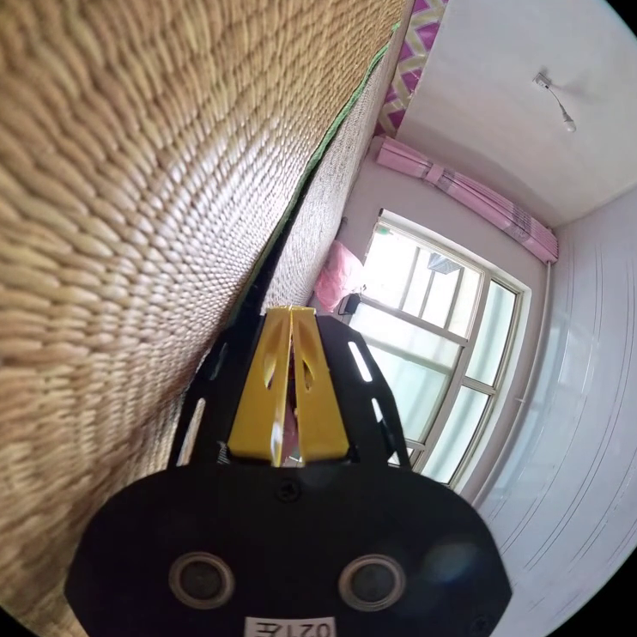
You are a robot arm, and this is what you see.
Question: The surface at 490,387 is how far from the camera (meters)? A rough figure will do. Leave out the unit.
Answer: 2.05

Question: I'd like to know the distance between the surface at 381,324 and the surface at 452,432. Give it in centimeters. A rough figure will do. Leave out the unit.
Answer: 135

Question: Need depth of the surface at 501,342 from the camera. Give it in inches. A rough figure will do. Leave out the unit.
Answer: 81

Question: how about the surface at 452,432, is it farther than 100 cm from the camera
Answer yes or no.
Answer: Yes

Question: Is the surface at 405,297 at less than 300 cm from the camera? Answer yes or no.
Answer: Yes

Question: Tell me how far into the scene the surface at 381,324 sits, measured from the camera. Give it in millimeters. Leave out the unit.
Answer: 2044

